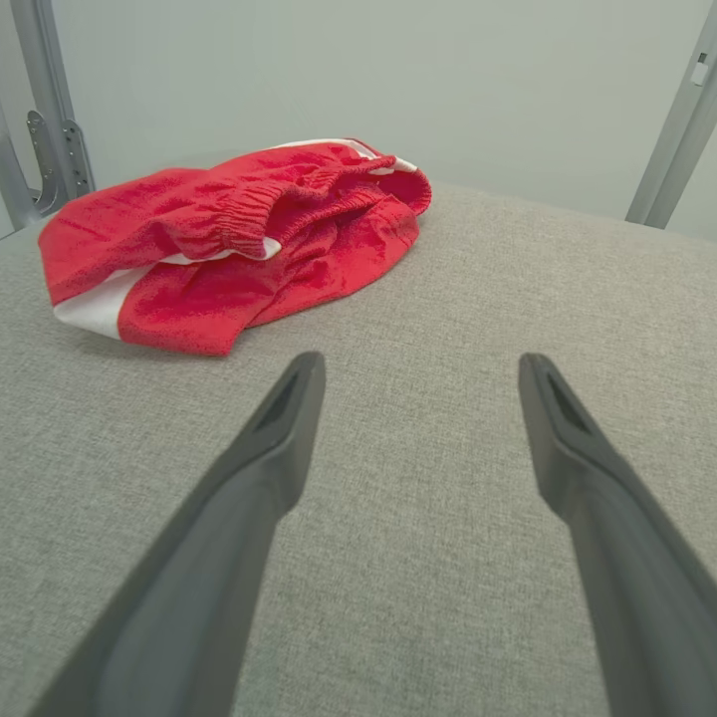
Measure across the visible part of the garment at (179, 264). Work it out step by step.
Actual size ~ 19.8 cm
Edge pixels: (49, 292), (418, 215)
Apparent size = sqrt((418 - 49)**2 + (292 - 215)**2) = 377 px
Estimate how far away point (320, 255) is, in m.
0.282
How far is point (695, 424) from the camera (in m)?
0.234
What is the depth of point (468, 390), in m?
0.233
